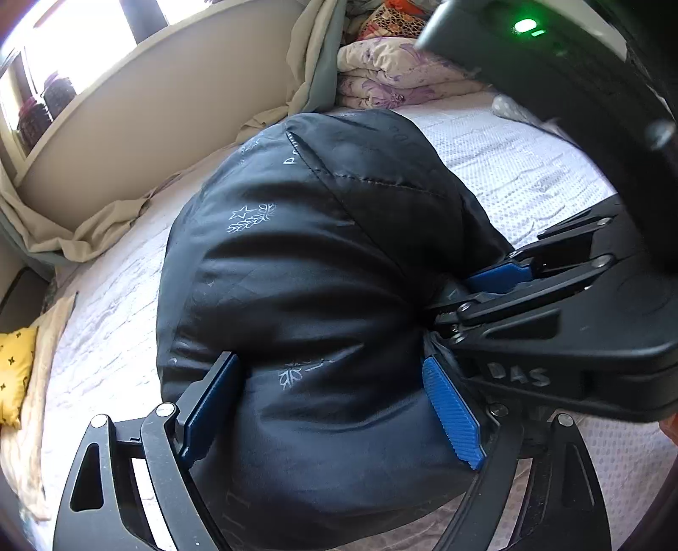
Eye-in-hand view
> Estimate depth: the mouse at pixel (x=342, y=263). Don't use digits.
Mouse not visible
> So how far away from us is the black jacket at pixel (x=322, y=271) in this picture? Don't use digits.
Eleven centimetres
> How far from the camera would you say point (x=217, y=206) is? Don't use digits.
Thirteen centimetres
